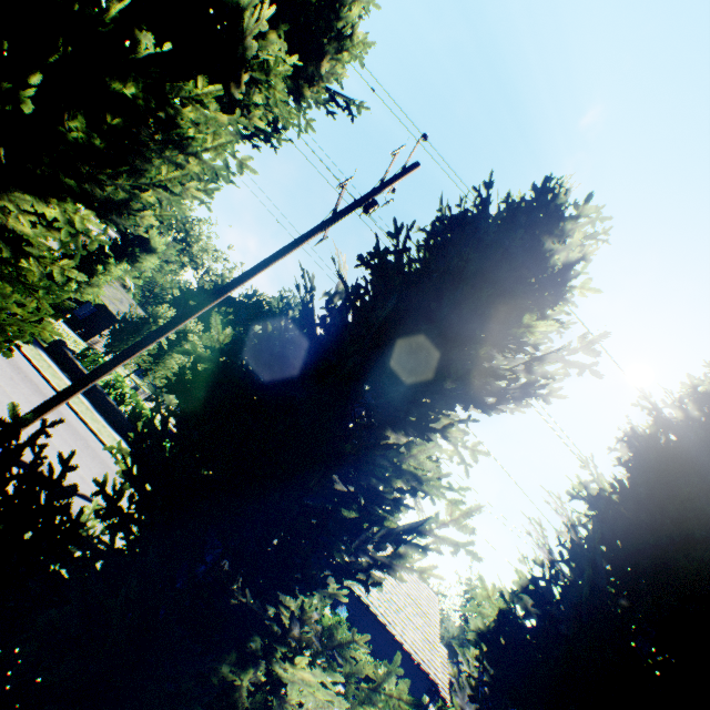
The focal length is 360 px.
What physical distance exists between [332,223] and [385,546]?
22.6 ft

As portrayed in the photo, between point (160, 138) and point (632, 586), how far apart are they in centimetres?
993

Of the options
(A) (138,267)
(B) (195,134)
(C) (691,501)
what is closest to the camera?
(B) (195,134)

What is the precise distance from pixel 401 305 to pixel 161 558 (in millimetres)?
3757

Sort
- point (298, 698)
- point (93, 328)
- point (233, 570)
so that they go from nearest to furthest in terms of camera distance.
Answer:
point (298, 698) → point (233, 570) → point (93, 328)

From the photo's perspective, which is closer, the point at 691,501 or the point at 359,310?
the point at 359,310

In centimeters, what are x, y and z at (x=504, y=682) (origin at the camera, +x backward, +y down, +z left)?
(-491, 453, -206)

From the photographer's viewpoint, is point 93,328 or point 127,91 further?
point 93,328

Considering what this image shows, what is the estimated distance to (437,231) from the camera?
6027 millimetres

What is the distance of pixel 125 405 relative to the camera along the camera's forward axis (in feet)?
64.0

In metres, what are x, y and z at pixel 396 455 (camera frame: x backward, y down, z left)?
(-3.33, 0.94, -0.39)

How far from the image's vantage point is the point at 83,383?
6055mm

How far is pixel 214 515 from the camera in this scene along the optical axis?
10.6 ft

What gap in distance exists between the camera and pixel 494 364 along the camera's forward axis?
5.37 metres

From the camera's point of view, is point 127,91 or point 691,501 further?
point 691,501

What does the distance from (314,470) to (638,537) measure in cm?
555

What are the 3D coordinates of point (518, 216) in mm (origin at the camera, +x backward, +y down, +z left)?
(-5504, -2141, -2537)

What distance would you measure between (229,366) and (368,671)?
3.43 metres

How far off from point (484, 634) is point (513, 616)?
504 millimetres

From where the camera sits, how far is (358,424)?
4.90 m

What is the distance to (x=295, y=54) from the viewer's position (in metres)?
5.81

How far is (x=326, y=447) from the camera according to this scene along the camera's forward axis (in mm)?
3061

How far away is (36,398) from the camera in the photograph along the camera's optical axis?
1280 centimetres
